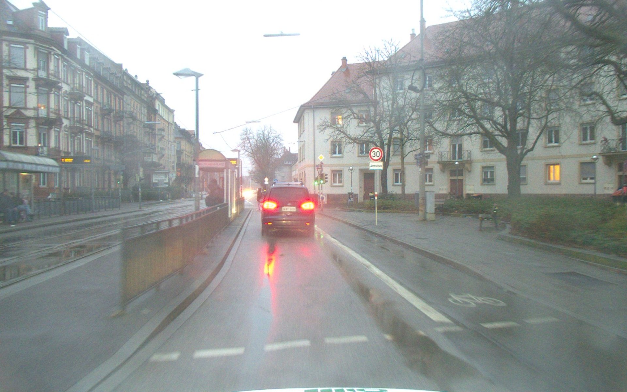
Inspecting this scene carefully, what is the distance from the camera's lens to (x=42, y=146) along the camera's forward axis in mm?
51434

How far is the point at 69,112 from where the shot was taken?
58620 mm

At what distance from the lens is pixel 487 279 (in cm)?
986

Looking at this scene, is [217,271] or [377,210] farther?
[377,210]

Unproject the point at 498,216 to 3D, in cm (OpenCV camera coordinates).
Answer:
(732, 90, 2144)

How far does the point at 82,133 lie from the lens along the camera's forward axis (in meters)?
60.6

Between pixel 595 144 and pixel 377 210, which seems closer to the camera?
pixel 377 210

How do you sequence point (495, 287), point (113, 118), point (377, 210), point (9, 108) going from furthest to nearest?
1. point (113, 118)
2. point (9, 108)
3. point (377, 210)
4. point (495, 287)

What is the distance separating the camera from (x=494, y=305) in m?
7.47

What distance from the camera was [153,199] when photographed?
77.1m

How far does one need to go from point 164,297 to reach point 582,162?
43.1 m

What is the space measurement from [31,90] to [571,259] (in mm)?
53489

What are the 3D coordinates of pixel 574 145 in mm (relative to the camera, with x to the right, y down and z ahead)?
(21019, -3734, 43345)

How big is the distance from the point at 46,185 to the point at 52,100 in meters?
8.20

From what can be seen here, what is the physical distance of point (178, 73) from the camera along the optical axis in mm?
12055

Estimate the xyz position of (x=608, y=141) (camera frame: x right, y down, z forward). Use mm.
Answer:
(22468, -3763, 40908)

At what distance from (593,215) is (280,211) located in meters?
9.16

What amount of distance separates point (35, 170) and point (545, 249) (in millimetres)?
20288

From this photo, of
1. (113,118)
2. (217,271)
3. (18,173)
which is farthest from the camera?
(113,118)

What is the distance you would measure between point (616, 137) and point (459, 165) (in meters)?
14.2

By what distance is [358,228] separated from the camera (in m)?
22.6

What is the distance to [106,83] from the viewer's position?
7183 centimetres

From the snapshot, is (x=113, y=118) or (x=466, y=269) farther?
(x=113, y=118)
